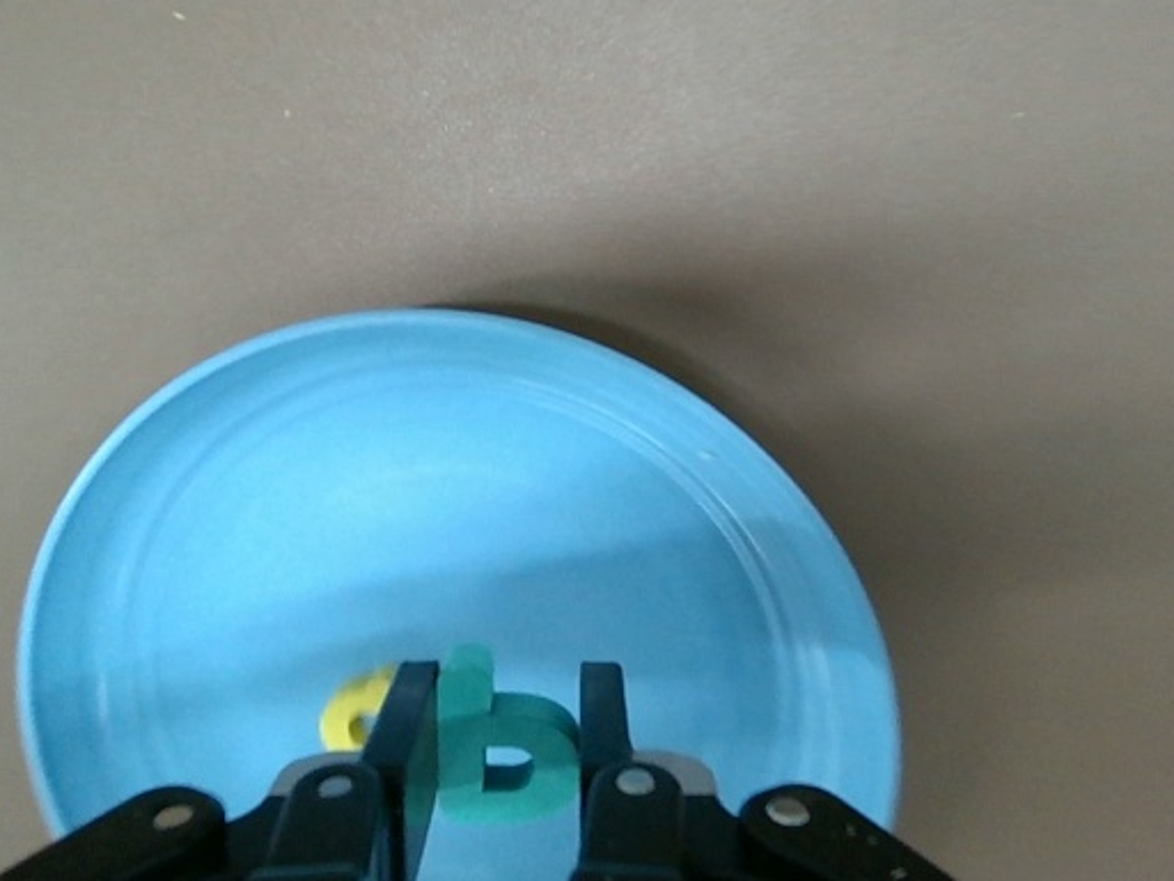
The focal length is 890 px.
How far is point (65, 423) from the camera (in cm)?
21.7
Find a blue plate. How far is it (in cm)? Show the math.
Position in the image: (363, 492)
Endpoints: (36, 573), (850, 564)
Size in the image = √((850 − 36)² + (573 − 564)²) = 814 px
True size ≈ 17.8 cm
Depth = focal length × true size ÷ size in the image = 890 × 17.8 ÷ 814 = 19.5 cm
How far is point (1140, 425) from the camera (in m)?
0.19
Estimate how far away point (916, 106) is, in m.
0.18
